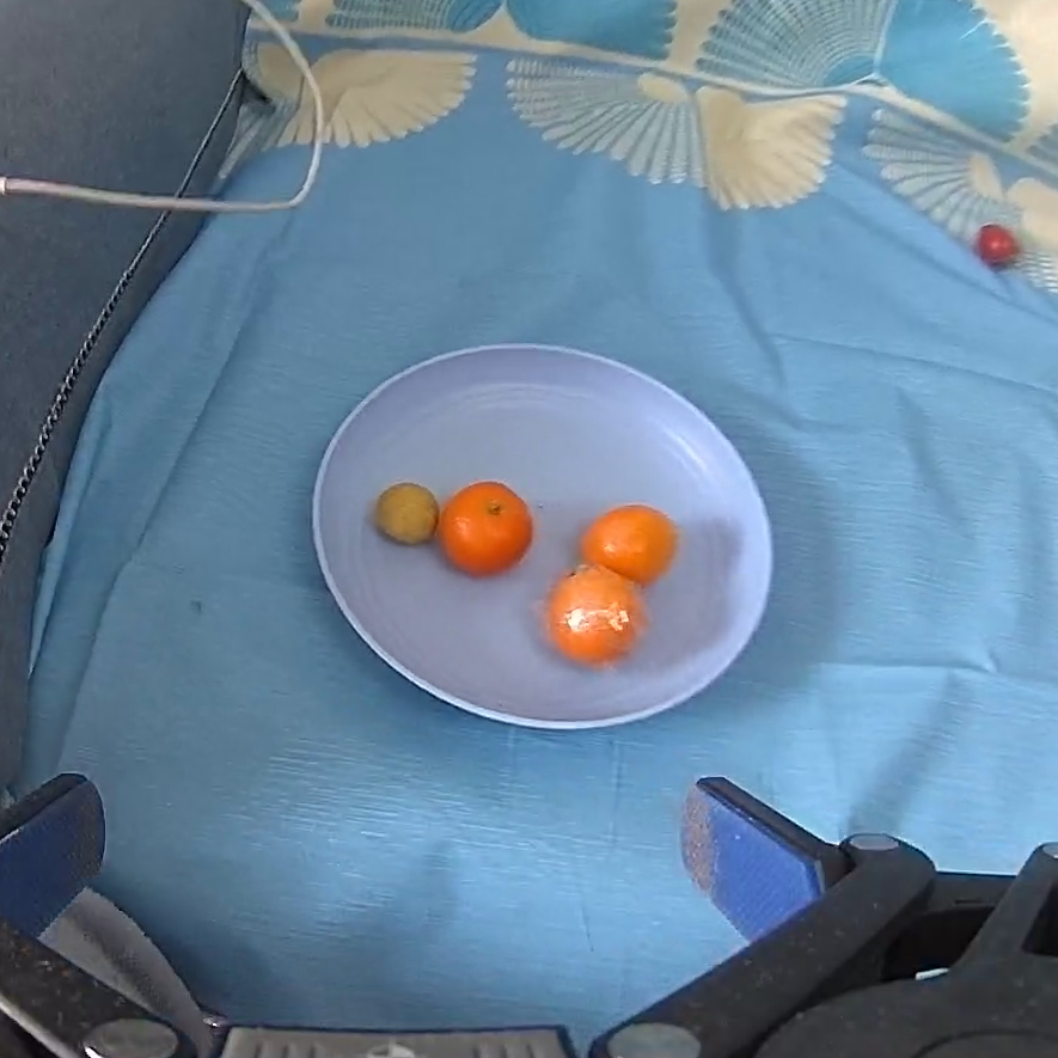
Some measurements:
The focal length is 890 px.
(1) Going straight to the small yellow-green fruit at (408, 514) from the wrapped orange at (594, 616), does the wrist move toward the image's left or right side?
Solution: left
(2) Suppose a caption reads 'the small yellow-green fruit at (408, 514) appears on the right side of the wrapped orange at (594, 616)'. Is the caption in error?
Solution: yes
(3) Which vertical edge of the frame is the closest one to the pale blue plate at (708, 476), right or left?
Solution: right
